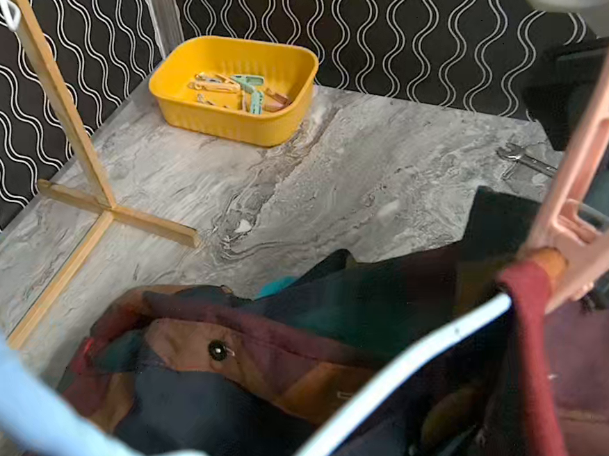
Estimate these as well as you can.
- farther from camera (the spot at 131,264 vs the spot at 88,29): spot at 88,29
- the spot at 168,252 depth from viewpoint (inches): 22.2
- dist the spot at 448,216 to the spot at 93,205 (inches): 17.7
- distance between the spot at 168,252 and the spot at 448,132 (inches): 16.1
